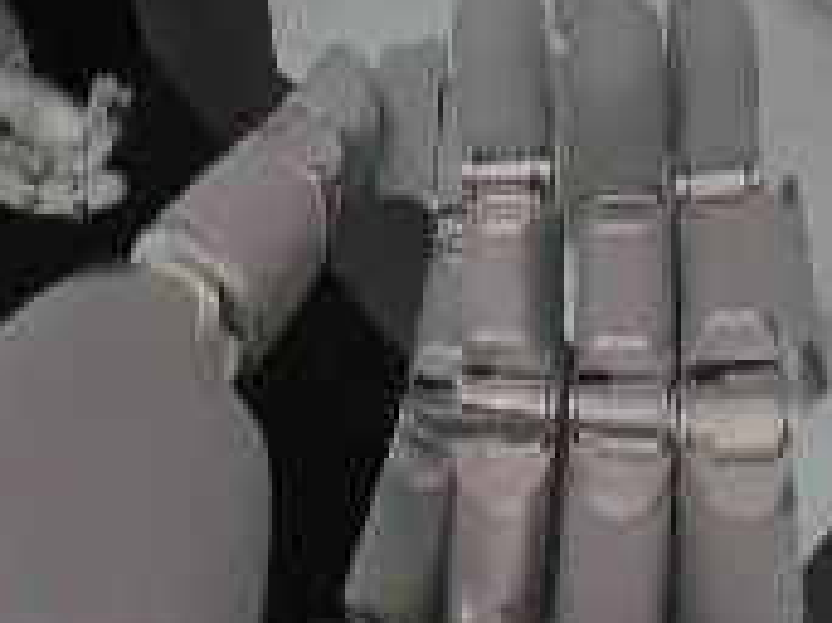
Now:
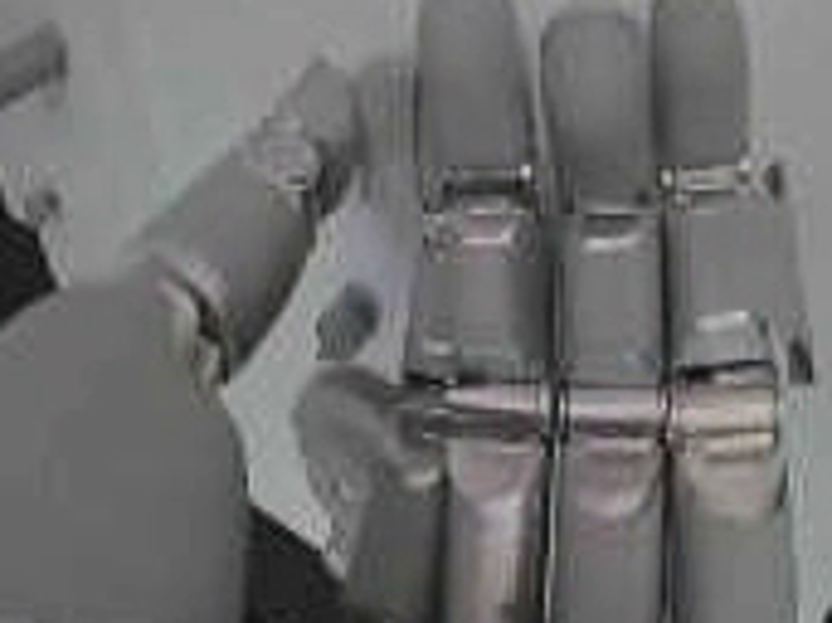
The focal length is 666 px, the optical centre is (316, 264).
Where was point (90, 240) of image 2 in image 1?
out of view
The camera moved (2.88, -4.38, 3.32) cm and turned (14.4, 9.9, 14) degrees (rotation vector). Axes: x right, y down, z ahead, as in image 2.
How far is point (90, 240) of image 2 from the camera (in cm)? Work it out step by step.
In image 1: out of view, so can't triangulate
Depth by eye ≈ 28.3 cm
